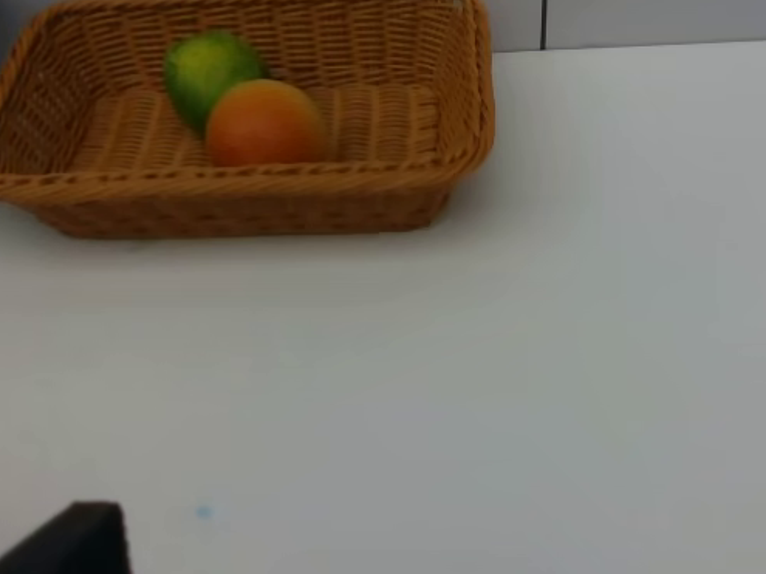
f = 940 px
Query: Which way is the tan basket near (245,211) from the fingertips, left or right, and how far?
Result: I'd say 3.7 inches to the left.
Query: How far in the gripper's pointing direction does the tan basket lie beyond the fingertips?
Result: Approx. 15.9 inches.
